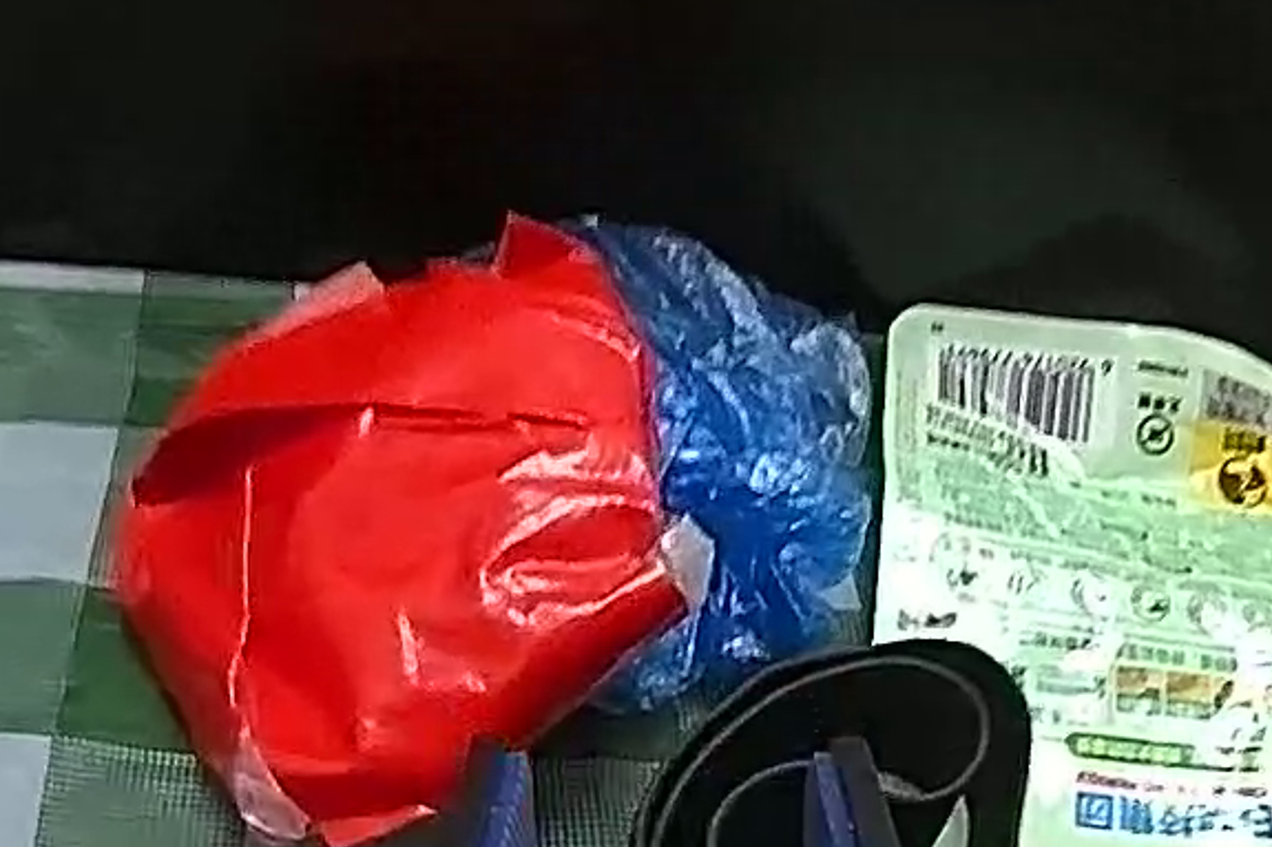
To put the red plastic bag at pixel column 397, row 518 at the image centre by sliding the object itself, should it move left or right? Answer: right
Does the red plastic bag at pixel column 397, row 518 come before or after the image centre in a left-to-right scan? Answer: before
